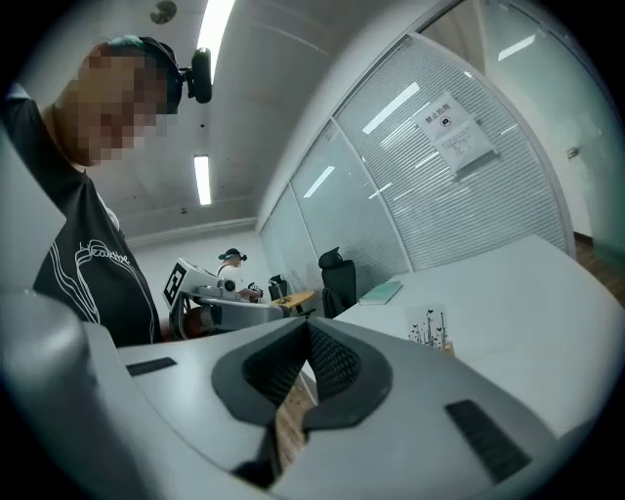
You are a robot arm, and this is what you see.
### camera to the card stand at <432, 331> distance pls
About 0.21 m.

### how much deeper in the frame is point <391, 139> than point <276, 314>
About 0.74 m.

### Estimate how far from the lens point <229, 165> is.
About 2.54 m.

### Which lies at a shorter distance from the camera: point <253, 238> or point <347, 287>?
Point <347, 287>.

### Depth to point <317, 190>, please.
About 1.66 m.

